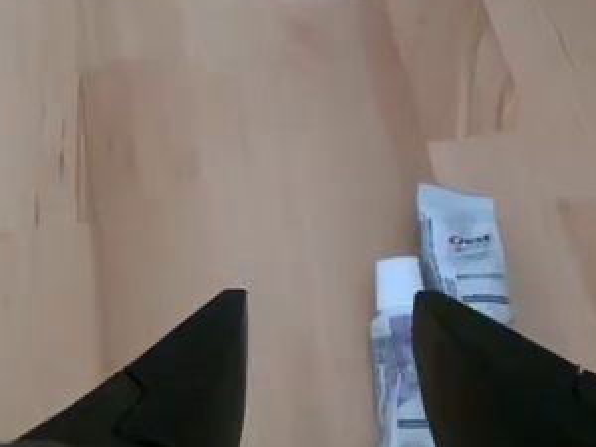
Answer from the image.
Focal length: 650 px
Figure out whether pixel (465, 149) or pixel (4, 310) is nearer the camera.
Pixel (4, 310)

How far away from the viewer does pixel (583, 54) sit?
0.290m

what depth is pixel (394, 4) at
0.295m

